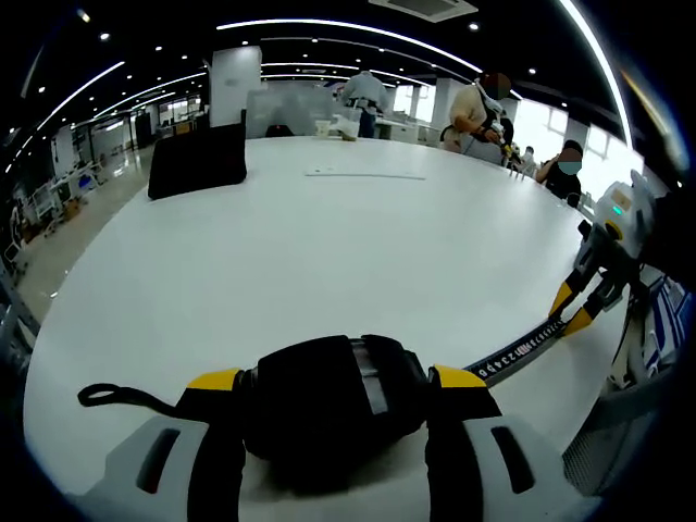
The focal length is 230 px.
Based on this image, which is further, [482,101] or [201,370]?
[482,101]

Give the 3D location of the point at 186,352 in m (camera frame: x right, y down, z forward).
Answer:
(-0.124, 0.072, 0.143)

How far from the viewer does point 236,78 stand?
9.975ft

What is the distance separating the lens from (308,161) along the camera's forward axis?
0.562 metres

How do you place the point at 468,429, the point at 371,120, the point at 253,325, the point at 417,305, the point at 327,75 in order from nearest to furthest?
the point at 468,429 → the point at 253,325 → the point at 417,305 → the point at 371,120 → the point at 327,75

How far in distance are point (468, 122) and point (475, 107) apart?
12.6 cm

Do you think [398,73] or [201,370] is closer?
[201,370]

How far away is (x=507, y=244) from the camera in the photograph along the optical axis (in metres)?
0.327

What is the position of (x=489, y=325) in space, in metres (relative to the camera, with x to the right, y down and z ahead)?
(0.149, 0.063, 0.192)

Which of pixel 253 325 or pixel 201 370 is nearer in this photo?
pixel 201 370

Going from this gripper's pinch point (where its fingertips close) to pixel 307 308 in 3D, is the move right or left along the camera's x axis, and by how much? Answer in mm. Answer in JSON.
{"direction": "left", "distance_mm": 34}

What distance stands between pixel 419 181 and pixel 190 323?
1.784ft

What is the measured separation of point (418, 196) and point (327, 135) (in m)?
0.632

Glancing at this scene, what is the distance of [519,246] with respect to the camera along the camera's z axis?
33.0 cm

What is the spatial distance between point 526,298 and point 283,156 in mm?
665

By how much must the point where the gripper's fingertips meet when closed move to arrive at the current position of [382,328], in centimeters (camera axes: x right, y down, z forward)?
(3.0, -0.3, 7.1)

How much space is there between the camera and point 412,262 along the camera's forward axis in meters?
0.260

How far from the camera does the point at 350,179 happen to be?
467 mm

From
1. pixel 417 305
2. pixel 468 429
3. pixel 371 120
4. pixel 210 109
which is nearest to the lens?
pixel 468 429

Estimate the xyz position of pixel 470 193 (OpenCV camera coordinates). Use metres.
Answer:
(0.336, -0.184, 0.517)

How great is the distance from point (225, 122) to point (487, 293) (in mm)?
5011

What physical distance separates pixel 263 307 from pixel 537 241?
20.57 inches

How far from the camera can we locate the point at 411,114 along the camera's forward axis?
16.808 feet

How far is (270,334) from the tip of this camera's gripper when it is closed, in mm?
82

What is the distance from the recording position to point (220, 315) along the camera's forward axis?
177 mm

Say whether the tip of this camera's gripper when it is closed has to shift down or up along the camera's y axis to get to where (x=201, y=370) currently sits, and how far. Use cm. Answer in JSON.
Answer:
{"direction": "down", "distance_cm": 2.2}

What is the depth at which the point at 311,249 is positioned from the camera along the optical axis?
0.859ft
